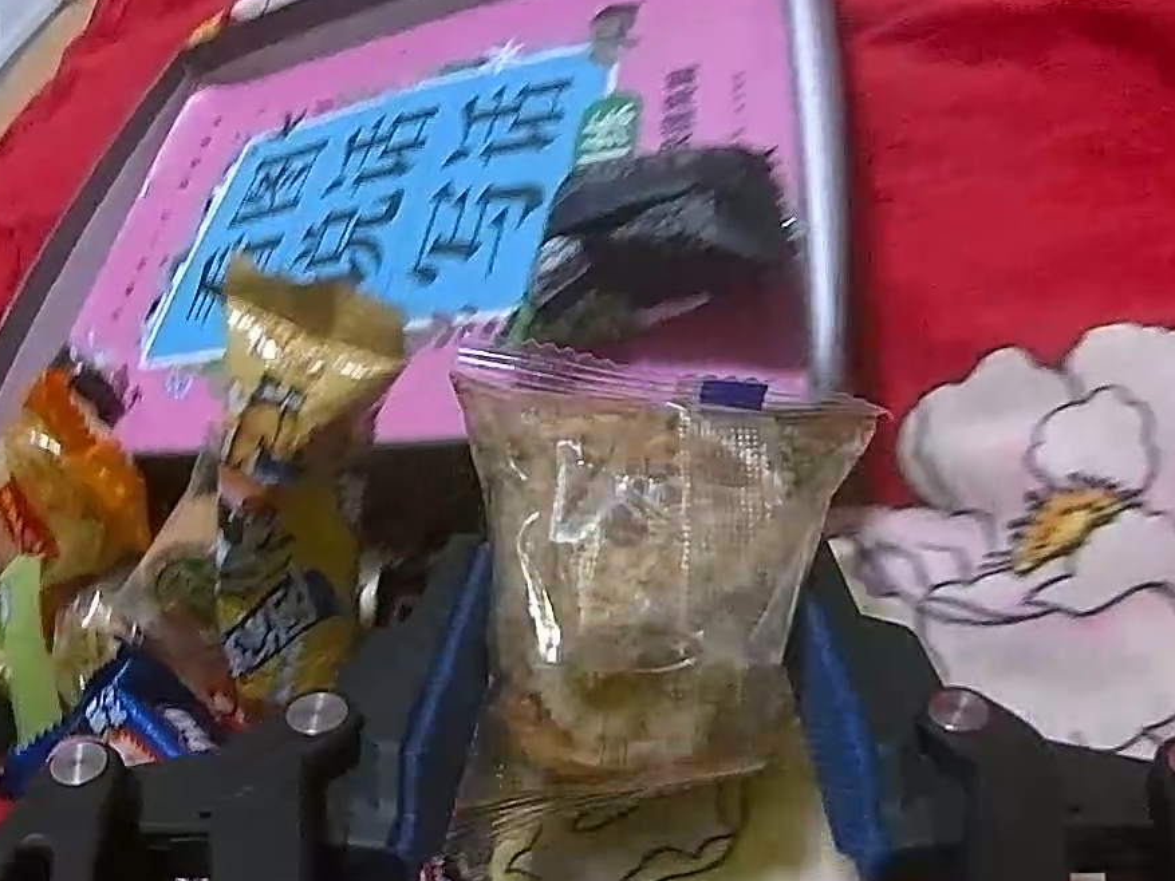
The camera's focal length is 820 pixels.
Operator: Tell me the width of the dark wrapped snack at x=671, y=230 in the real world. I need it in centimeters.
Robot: 3.8cm
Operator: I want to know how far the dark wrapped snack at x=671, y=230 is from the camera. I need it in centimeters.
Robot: 16.3cm
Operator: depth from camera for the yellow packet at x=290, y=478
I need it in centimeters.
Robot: 12.8cm
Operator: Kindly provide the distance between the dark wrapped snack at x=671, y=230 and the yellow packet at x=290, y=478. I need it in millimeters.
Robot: 86mm
